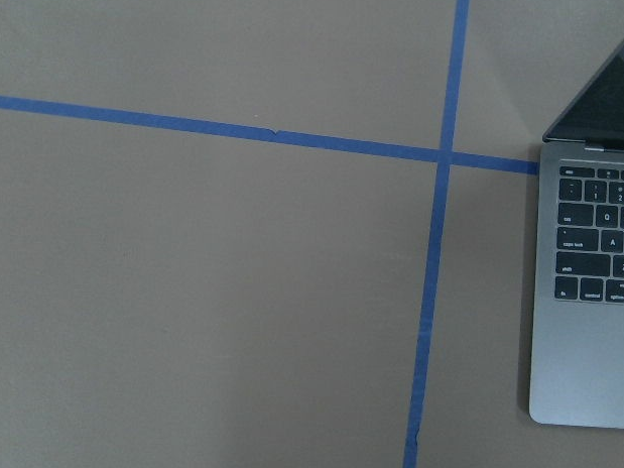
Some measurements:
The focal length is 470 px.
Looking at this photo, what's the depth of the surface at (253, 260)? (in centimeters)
about 36.3 cm

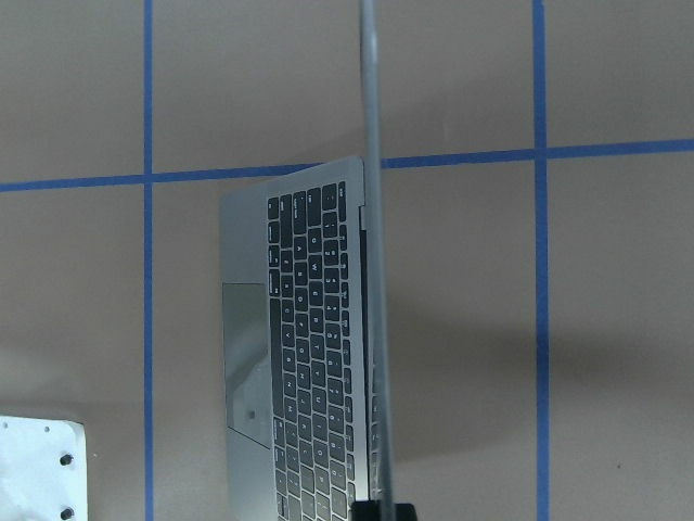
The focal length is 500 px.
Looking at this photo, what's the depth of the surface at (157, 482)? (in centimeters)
about 54.2 cm

